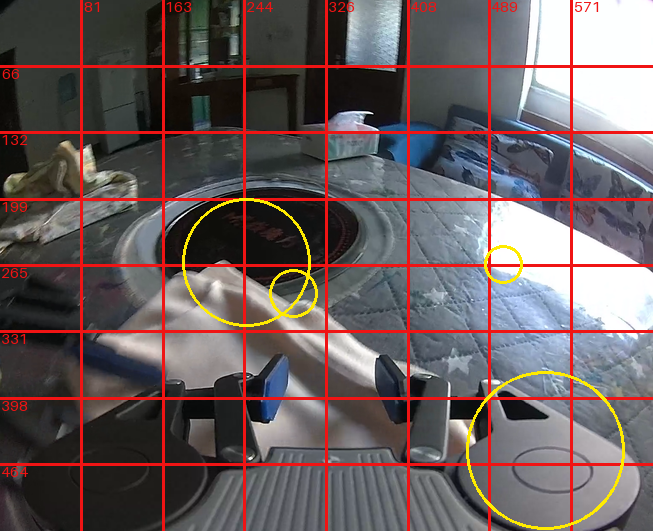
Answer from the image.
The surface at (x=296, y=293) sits 27 cm from the camera.
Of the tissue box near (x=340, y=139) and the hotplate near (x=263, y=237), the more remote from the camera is the tissue box.
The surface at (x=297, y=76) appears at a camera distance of 227 cm.
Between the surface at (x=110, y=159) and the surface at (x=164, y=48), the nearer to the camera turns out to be the surface at (x=110, y=159).
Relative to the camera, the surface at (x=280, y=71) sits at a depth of 234 cm.
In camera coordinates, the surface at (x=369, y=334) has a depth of 23 cm.
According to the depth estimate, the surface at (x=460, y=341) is 22 cm from the camera.
